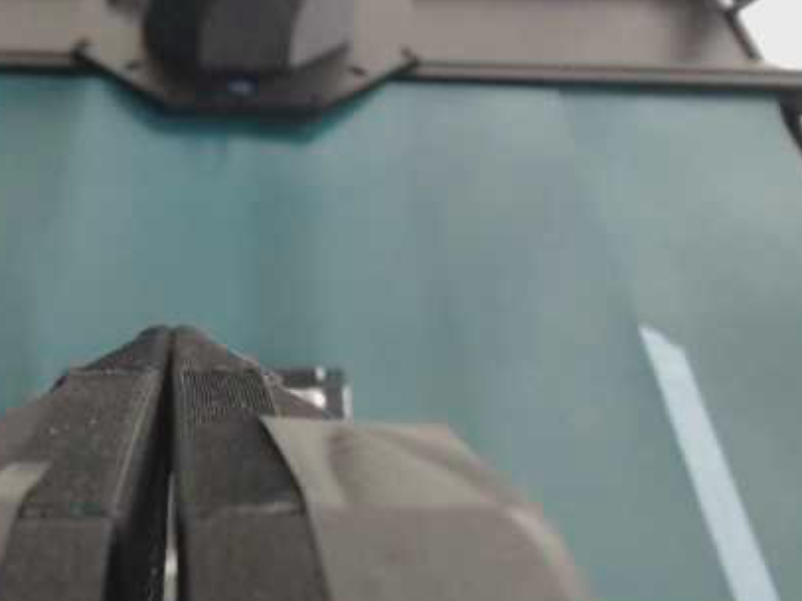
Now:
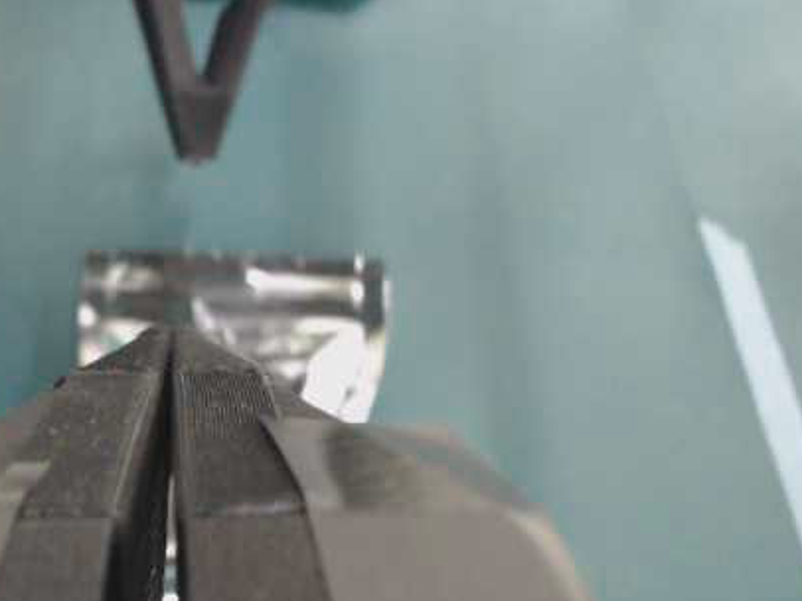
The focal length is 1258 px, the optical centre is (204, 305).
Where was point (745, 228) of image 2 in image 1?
[684, 334]
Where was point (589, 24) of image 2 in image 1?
[533, 148]
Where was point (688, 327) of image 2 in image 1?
[631, 426]
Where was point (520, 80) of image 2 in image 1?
[470, 201]
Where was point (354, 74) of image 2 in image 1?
[314, 199]
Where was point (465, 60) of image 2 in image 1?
[418, 184]
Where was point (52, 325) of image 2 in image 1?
hidden
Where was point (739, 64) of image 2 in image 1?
[675, 182]
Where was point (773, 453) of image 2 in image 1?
[714, 542]
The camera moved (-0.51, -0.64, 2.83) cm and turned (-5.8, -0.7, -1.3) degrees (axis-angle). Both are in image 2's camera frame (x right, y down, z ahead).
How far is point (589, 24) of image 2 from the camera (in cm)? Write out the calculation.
In image 1: (533, 148)
Lens distortion: small
With the camera's turn undone = (533, 148) rotated by (5.8, 0.7, 1.3) degrees = (561, 24)
Parallax in x = 561 − 589 = -28 px
Pixels from centre = 561 − 204 = 357 px
Depth = (focal length × move right − pixels from centre × move ahead) / parallax = (1258 × (-0.51) − 357 × 2.83) / (-28) = (-641.58 − 1010.31) / (-28) = -1651.89 / (-28) = 59.0 cm
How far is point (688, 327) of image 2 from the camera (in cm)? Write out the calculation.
In image 1: (631, 426)
Lens distortion: small
With the camera's turn undone = (631, 426) rotated by (5.8, 0.7, 1.3) degrees = (645, 308)
Parallax in x = 645 − 688 = -43 px
Pixels from centre = 645 − 204 = 441 px
Depth = (focal length × move right − pixels from centre × move ahead) / parallax = (1258 × (-0.51) − 441 × 2.83) / (-43) = (-641.58 − 1248.03) / (-43) = -1889.61 / (-43) = 43.9 cm
